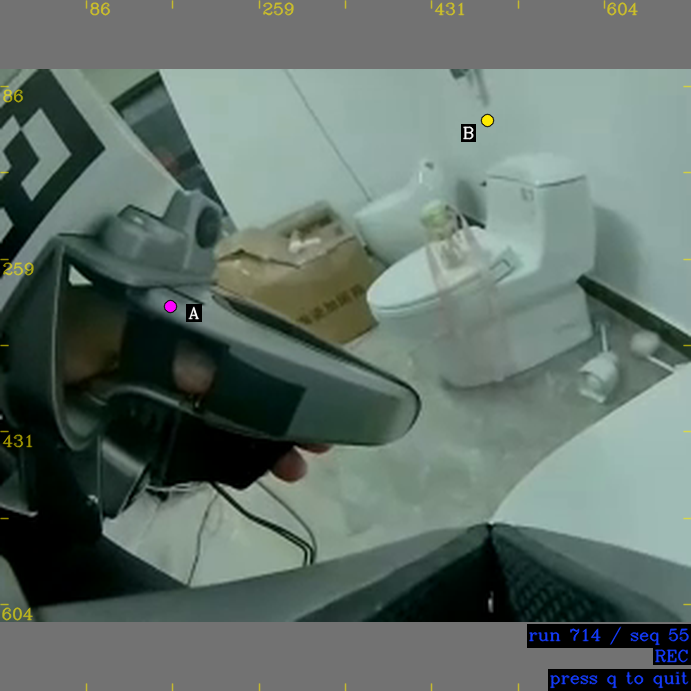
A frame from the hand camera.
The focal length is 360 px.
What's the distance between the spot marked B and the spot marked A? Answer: ~73.5 in
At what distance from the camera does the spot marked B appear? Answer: ~58.3 in
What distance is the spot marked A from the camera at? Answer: ~4.3 in
